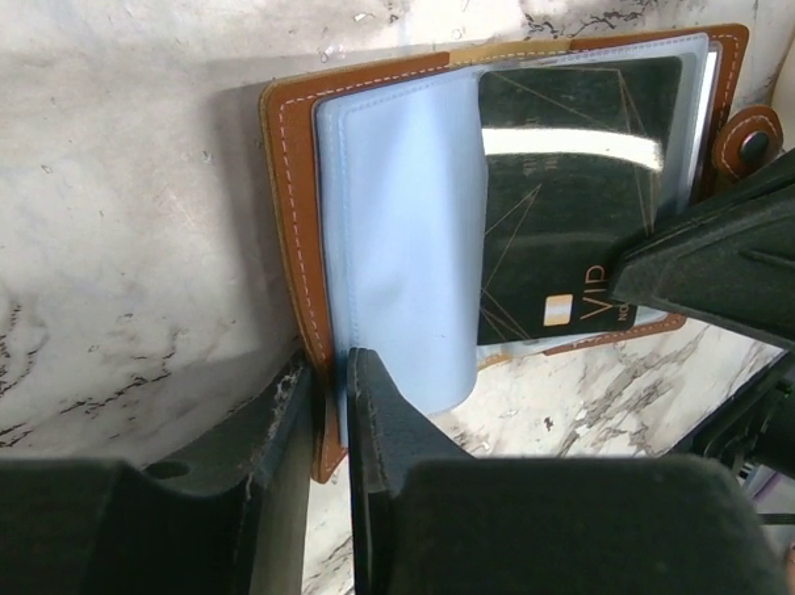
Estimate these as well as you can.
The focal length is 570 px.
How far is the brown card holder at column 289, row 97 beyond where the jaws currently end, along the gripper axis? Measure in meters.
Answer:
0.022 meters more.
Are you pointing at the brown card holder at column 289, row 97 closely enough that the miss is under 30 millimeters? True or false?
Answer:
False.
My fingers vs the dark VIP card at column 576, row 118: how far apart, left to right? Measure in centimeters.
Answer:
For the dark VIP card at column 576, row 118: 6.5 centimeters to the right.
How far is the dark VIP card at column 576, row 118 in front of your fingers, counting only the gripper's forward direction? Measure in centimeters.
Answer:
Around 5.1 centimeters to go.
